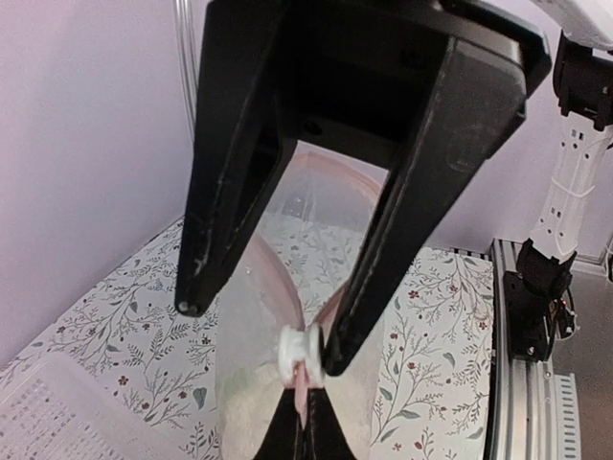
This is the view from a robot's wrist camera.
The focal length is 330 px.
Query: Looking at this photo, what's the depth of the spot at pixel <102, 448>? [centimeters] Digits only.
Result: 29.4
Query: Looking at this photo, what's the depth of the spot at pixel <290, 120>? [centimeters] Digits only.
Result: 10.3
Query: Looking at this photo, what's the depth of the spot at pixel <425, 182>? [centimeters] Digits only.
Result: 6.3
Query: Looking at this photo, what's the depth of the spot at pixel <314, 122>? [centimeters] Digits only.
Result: 11.1
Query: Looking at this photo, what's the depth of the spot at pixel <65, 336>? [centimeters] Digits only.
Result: 44.6
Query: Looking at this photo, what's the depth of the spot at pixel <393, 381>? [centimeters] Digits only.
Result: 38.6
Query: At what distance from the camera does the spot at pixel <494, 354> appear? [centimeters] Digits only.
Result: 39.9
